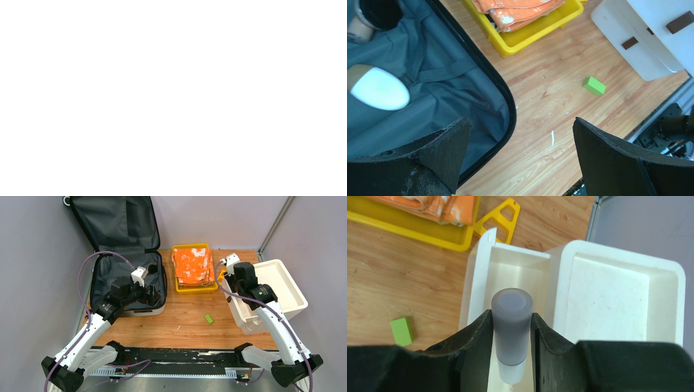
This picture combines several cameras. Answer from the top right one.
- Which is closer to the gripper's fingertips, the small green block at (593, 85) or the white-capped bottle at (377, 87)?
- the white-capped bottle
